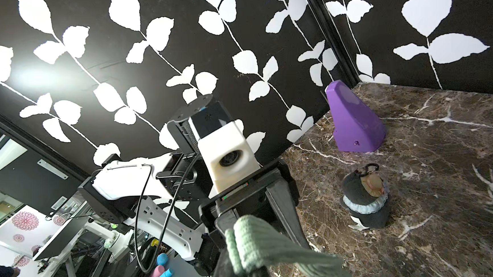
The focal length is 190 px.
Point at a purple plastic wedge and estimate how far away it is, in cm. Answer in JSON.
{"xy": [359, 128], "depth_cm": 50.1}
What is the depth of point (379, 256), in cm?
36.8
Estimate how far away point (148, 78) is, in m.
0.67
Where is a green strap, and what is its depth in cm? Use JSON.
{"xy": [259, 246], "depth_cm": 8.7}
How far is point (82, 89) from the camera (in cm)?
64.2
